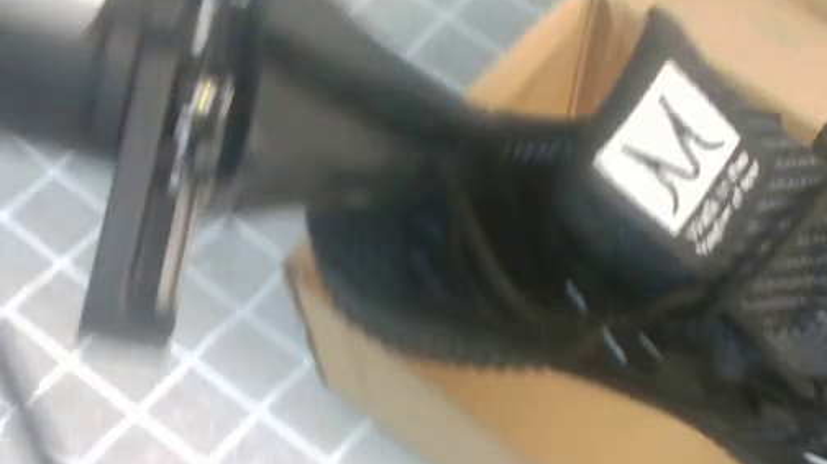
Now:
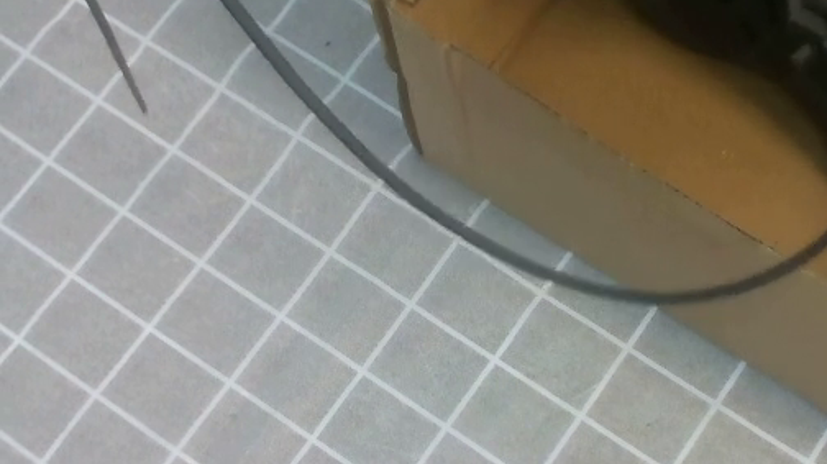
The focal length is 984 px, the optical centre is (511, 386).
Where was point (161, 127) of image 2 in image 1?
[130, 390]
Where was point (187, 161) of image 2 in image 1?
[151, 424]
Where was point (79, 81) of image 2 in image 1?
[58, 339]
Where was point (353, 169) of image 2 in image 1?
[308, 444]
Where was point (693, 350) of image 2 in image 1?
out of view
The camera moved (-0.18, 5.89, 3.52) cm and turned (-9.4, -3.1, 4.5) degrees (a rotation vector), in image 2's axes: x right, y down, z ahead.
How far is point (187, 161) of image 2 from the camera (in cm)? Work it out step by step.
In image 1: (151, 424)
Lens distortion: small
Without the rotation = (151, 424) rotated by (9.4, 3.1, -4.5) degrees = (206, 289)
Parallax in y = 289 - 161 = 128 px
Pixels from centre = 289 - 386 = -97 px
Depth = (focal length · move down - pixels from centre · move ahead) / parallax = (984 · 5.89 - (-97) · 3.52) / 128 = (5795.76 - (-341.44)) / 128 = 6137.2 / 128 = 47.9 cm
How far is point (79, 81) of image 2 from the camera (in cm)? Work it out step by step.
In image 1: (58, 339)
Lens distortion: small
Without the rotation = (58, 339) rotated by (9.4, 3.1, -4.5) degrees = (105, 211)
Parallax in y = 211 - 81 = 130 px
Pixels from centre = 211 - 386 = -175 px
Depth = (focal length · move down - pixels from centre · move ahead) / parallax = (984 · 5.89 - (-175) · 3.52) / 130 = (5795.76 - (-616)) / 130 = 6411.76 / 130 = 49.3 cm
